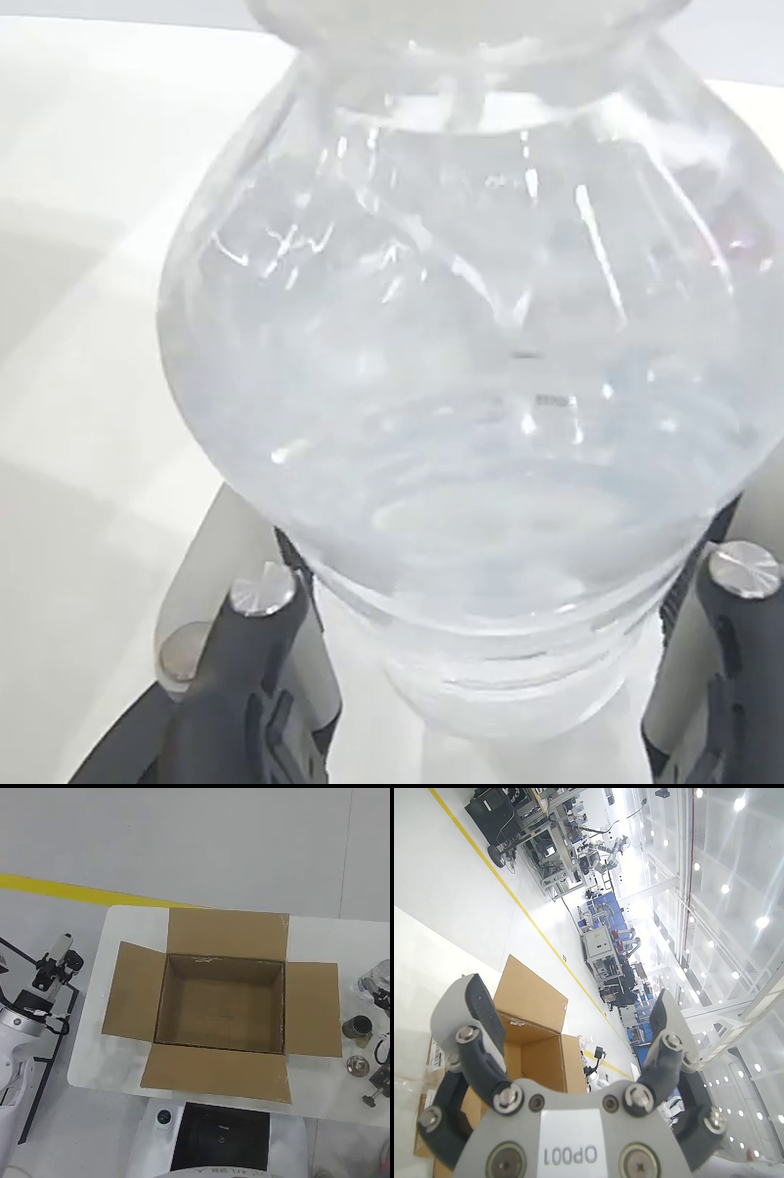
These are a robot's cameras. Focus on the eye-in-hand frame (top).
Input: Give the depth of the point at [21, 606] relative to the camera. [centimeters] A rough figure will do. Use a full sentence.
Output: The camera sees the point at [21, 606] at a depth of 24 cm.
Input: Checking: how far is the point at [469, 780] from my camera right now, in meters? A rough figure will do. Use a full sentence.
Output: The point at [469, 780] has a depth from the camera of 0.17 m.
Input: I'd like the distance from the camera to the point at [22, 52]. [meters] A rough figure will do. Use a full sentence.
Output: The distance between the lens and the point at [22, 52] is 0.44 m.
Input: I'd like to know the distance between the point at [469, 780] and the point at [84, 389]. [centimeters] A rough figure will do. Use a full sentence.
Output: The 3D distance between the point at [469, 780] and the point at [84, 389] comes to 19 cm.
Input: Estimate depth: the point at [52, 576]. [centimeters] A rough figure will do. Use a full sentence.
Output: Relative to the camera, the point at [52, 576] sits at a depth of 24 cm.
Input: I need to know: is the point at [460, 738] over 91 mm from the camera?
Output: Yes.
